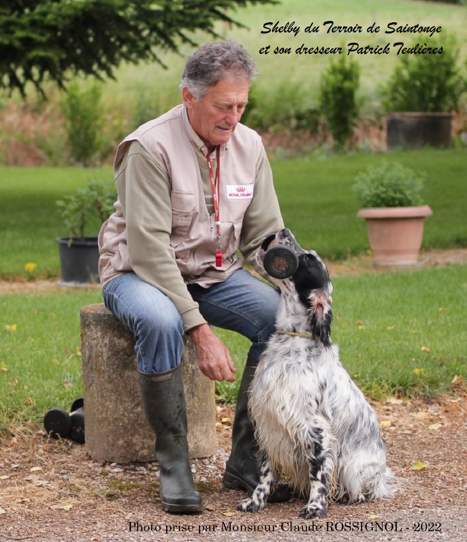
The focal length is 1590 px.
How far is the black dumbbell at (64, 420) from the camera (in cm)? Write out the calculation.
Edge pixels: (79, 397), (79, 444)
Actual size ~ 25.3 cm
Size in the image = 444 - 397 = 47 px
Depth = focal length * actual size / size in the image = 1590 * 25.3 / 47 = 855.9 cm
